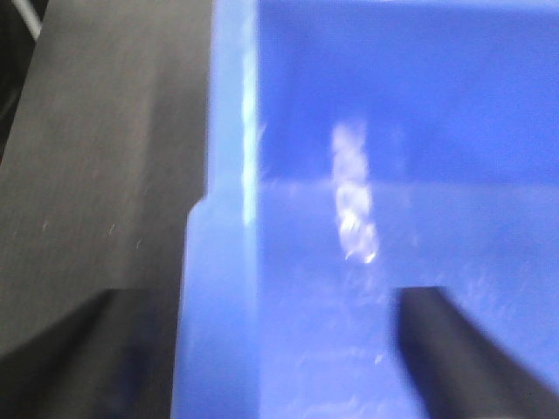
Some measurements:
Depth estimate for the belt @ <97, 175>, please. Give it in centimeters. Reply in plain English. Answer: The distance from the camera to the belt @ <97, 175> is 33.7 centimeters.
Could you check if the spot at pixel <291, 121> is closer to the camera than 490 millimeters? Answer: Yes.
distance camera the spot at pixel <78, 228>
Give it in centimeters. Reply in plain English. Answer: The camera is separated from the spot at pixel <78, 228> by 31.6 centimeters.
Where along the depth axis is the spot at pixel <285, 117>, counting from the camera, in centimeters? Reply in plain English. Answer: Looking through the camera, the spot at pixel <285, 117> is about 27.3 centimeters away.
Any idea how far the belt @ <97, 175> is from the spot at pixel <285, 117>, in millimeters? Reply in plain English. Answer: Straight-line distance, the belt @ <97, 175> to the spot at pixel <285, 117>: 161 millimeters.
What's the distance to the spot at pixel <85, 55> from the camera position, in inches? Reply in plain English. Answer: Looking through the camera, the spot at pixel <85, 55> is about 15.4 inches away.
